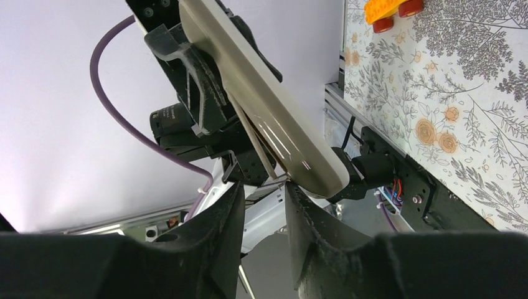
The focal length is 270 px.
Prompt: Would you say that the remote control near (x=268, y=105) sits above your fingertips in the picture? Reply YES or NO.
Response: YES

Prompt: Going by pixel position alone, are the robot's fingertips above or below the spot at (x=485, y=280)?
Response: Above

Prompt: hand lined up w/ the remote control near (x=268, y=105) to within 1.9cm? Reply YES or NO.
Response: NO

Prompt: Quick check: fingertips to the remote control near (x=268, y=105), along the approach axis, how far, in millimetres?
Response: Approx. 16mm

